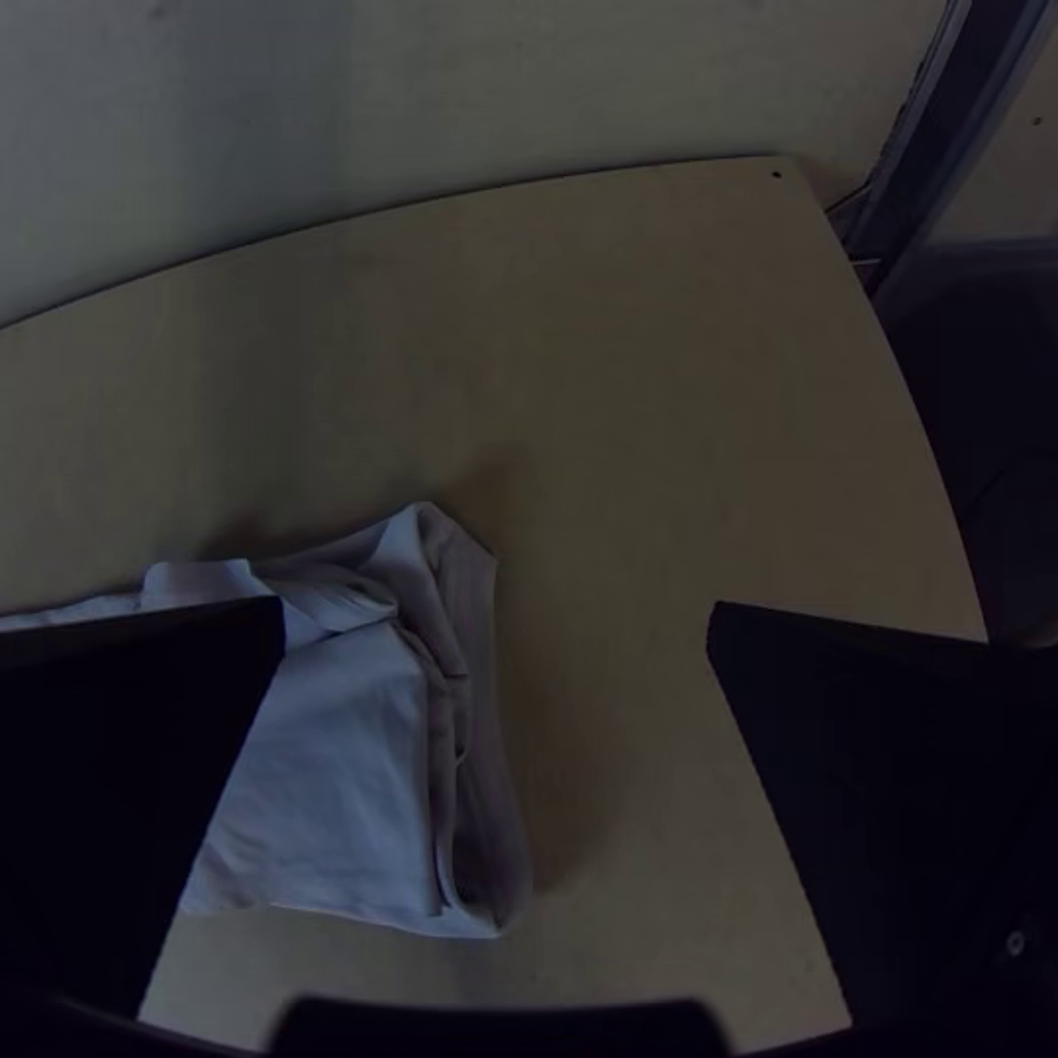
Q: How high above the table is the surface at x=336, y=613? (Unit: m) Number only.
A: 0.045
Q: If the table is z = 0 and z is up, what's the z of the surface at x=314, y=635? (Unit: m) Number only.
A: 0.034
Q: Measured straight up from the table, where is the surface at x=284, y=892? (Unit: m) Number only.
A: 0.018
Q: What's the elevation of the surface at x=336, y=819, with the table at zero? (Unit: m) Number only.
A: 0.031
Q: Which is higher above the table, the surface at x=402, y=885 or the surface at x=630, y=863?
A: surface at x=402, y=885
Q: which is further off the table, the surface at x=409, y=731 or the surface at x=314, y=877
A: surface at x=409, y=731
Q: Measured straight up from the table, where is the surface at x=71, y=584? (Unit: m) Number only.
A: 0.000
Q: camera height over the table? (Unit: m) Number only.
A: 0.337
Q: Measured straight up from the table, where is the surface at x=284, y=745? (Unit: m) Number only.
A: 0.028
